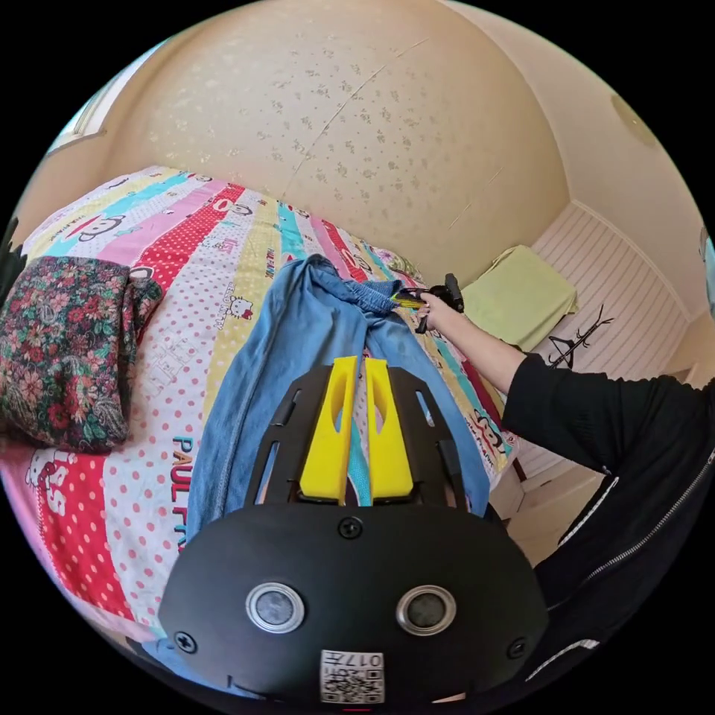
Q1. Pick the nearer of the point at 360,339 and the point at 443,342.
A1. the point at 360,339

Q2. Pick the farther one: the point at 523,281 or the point at 211,504.
A2. the point at 523,281

Q3. Let me know the depth of the point at 211,471.
A3. about 15.4 cm

Q4. The point at 438,346 or the point at 468,293, farther from camera?
A4. the point at 468,293

Q5. The point at 360,339 to the point at 211,471, how far?
A5. about 40.3 cm

